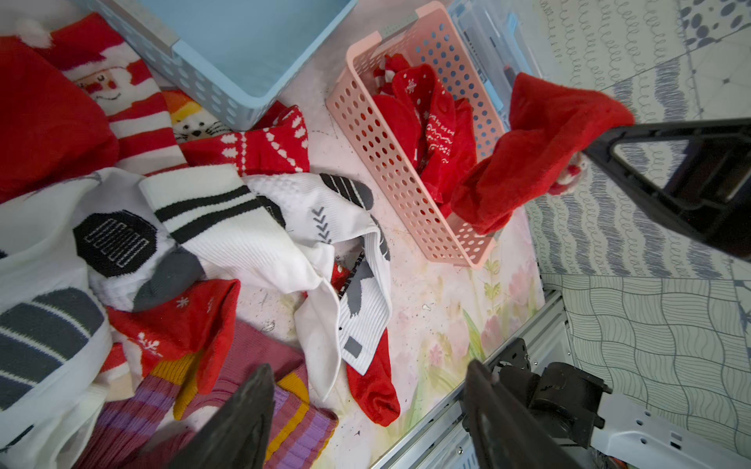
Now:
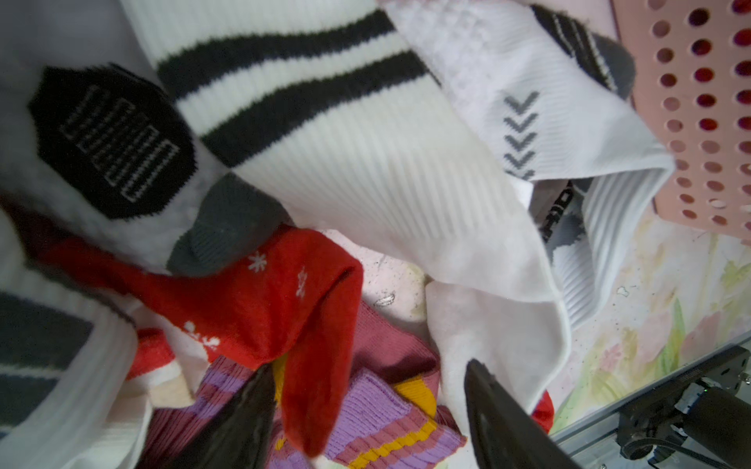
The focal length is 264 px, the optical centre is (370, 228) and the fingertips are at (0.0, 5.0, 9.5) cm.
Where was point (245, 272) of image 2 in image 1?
[174, 309]
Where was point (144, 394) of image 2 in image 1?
[105, 383]
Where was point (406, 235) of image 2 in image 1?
[260, 266]
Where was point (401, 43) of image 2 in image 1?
[252, 196]
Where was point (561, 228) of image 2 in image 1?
[363, 268]
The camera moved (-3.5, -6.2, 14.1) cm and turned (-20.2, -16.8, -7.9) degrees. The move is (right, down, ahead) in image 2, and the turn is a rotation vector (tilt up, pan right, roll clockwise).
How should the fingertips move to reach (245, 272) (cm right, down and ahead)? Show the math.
Same point in image 1: (174, 309)
Lens distortion: small
Corrected for the turn = (174, 309) rotated by (20.2, 16.8, 7.9) degrees = (277, 190)
Disparity in y = 190 - 272 = -82 px
Pixels from centre = 190 - 228 = -38 px
Depth = (focal length × move down - pixels from centre × move ahead) / disparity = (264 × (-6.2) - (-38) × 14.1) / (-82) = (-1636.8 - (-535.8)) / (-82) = -1101 / (-82) = 13.4 cm
Right of the camera = (x - centre x) × depth / focal length = (245 - 370) × 13.4 / 264 = -6.3 cm
Down from the camera = (y - centre y) × depth / focal length = (272 - 228) × 13.4 / 264 = 2.2 cm
Offset = (right, down, depth) - fingertips = (-6.3, 2.2, 13.4) - (0.0, 5.0, 9.5) = (-6.3, -2.8, 3.9) cm
Would the fingertips close on that exact spot? no
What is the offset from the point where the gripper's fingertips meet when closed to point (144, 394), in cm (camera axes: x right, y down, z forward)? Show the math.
Same point in image 1: (105, 383)
Lens distortion: small
Corrected for the turn = (105, 383) rotated by (20.2, 16.8, 7.9) degrees = (236, 236)
Disparity in y = 236 - 394 = -158 px
Pixels from centre = 236 - 228 = 8 px
Depth = (focal length × move down - pixels from centre × move ahead) / disparity = (264 × (-6.2) - 8 × 14.1) / (-158) = (-1636.8 - 112.8) / (-158) = -1749.6 / (-158) = 11.1 cm
Right of the camera ≈ -9.5 cm
Down from the camera ≈ 6.6 cm
Offset = (right, down, depth) - fingertips = (-9.5, 6.6, 11.1) - (0.0, 5.0, 9.5) = (-9.5, 1.6, 1.6) cm
Would the fingertips close on that exact spot? no
